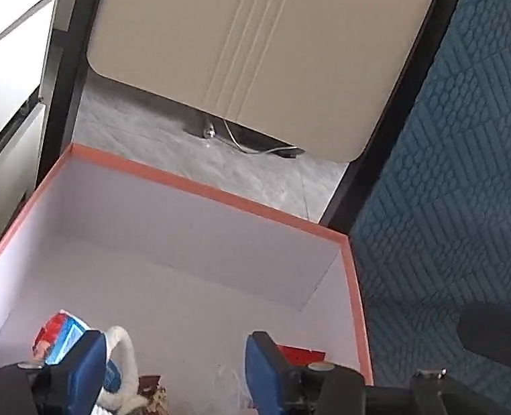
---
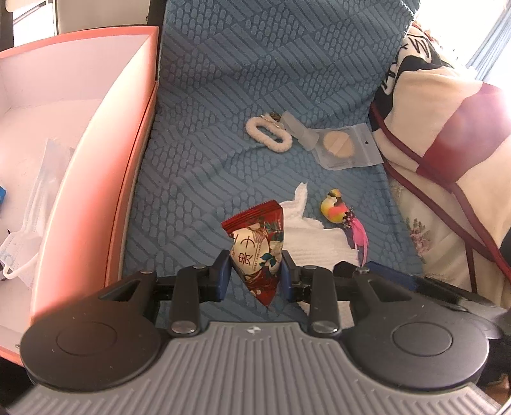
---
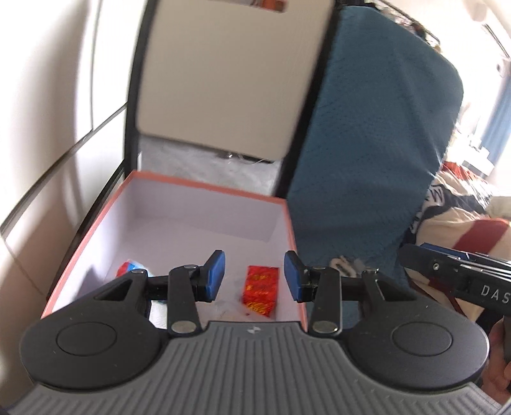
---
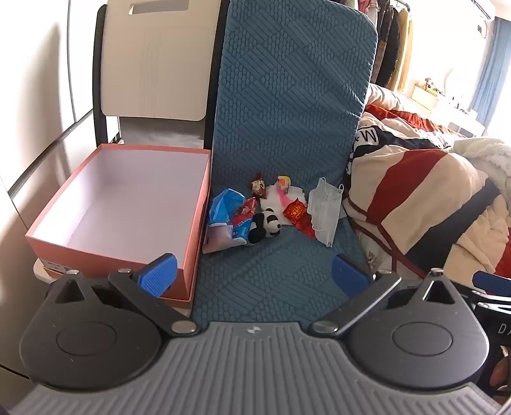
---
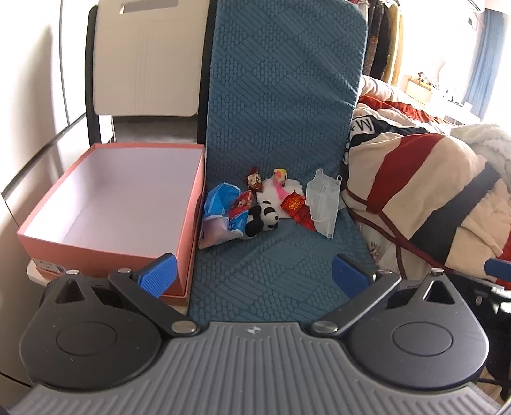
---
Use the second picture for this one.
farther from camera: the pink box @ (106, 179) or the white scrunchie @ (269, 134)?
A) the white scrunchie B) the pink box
A
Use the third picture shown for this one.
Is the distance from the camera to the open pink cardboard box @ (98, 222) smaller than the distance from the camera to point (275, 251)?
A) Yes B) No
A
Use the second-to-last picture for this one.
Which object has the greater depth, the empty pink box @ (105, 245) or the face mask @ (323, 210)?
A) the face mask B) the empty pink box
A
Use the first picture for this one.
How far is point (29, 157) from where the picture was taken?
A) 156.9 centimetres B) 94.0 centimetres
B
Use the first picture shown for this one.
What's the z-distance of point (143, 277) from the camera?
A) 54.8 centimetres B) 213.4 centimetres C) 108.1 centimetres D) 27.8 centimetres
A
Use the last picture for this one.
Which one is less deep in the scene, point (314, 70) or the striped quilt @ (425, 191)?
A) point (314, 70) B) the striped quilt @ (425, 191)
B
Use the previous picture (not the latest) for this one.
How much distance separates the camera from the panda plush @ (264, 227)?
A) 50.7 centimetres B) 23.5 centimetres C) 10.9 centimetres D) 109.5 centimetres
A
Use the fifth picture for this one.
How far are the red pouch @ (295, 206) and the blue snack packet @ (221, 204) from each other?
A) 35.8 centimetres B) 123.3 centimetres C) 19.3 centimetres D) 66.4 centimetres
C
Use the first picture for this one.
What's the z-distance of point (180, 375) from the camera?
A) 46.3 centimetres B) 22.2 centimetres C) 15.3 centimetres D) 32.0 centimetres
A
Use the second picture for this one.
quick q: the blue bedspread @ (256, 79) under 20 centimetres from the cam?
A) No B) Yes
A
